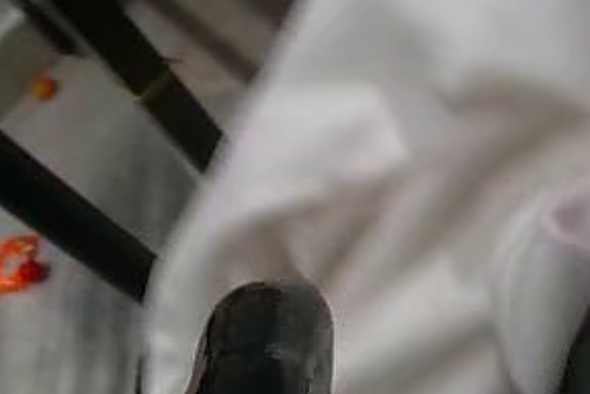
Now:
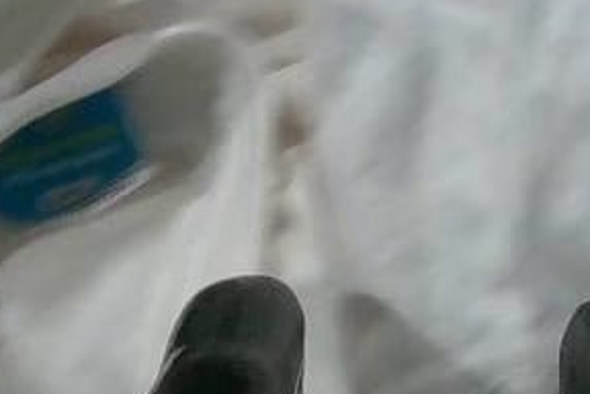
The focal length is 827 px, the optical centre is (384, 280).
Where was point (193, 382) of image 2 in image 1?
on the gripper
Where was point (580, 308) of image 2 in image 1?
moved
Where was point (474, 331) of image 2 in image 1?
out of view
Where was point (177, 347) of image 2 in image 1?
on the gripper
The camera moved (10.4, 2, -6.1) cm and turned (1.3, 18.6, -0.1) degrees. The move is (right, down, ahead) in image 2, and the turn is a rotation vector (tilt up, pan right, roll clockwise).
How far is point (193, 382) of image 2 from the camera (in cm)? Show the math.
In image 1: it moves with the camera, so can't triangulate
Estimated depth ≈ 7.1 cm
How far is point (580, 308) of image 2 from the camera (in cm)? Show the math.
In image 1: it moved, so can't triangulate
Estimated depth ≈ 9.5 cm
